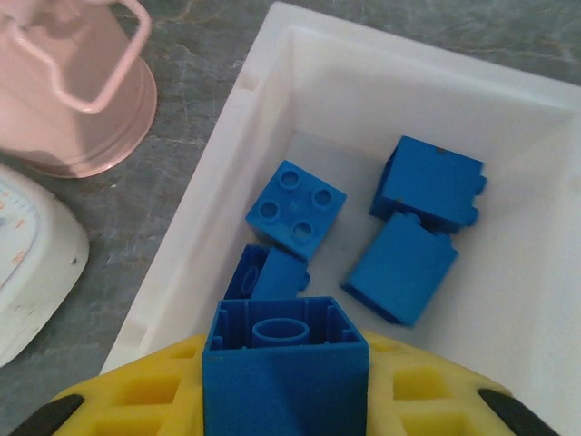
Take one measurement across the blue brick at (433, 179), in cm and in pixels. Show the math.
Physical size ≈ 3.3 cm
Edges: (421, 219), (443, 150)
Size in pixels = √((443 − 421)² + (219 − 150)²) = 72 px
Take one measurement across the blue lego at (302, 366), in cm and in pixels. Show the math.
Physical size ≈ 3.2 cm
Edges: (202, 366), (368, 366)
Size in pixels = 368 − 202 = 166 px
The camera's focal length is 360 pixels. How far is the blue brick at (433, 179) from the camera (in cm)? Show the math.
Distance from the camera = focal length × physical size / size in pixels = 360 × 3.3 / 72 = 16.5 cm
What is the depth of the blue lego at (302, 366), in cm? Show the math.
Distance from the camera = focal length × physical size / size in pixels = 360 × 3.2 / 166 = 6.9 cm
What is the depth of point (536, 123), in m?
0.124
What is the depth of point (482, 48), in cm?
21.1
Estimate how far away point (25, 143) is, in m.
0.161
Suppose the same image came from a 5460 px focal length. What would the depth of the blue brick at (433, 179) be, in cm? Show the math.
Distance from the camera = focal length × physical size / size in pixels = 5460 × 3.3 / 72 = 250.2 cm
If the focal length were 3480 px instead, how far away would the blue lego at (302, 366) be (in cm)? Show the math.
Distance from the camera = focal length × physical size / size in pixels = 3480 × 3.2 / 166 = 67.1 cm
